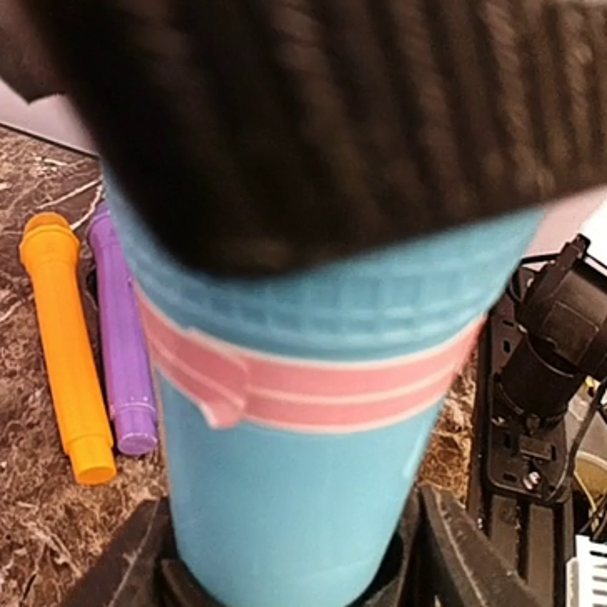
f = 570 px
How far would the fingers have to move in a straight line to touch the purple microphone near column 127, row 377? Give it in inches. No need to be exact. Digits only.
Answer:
11
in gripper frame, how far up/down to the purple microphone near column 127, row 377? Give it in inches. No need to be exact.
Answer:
down: 6
